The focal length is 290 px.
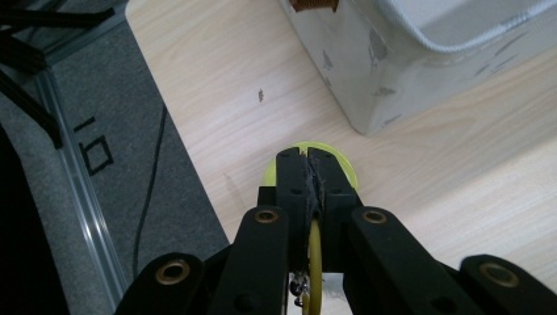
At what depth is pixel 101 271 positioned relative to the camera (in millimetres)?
1029

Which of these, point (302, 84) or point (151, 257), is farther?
point (151, 257)

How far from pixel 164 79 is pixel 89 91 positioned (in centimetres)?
98.8

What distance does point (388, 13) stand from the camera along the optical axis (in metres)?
0.135

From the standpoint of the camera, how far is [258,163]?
0.336 metres

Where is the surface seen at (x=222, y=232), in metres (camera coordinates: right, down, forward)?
(-0.190, 0.256, 0.969)

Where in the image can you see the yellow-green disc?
(348,172)

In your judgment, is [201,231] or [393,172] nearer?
[393,172]

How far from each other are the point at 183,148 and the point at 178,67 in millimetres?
703

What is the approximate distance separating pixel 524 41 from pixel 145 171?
1089 millimetres

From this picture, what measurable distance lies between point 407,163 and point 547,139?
5.47 inches

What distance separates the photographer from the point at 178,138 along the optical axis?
3.417ft

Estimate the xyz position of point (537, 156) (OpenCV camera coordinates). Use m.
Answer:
(0.267, -0.001, 0.291)

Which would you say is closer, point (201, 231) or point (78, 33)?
point (201, 231)

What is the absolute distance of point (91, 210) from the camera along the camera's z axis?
3.492 ft

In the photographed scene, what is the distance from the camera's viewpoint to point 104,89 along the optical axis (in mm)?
1122

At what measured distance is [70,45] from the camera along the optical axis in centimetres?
116.7

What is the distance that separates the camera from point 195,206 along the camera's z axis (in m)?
0.999
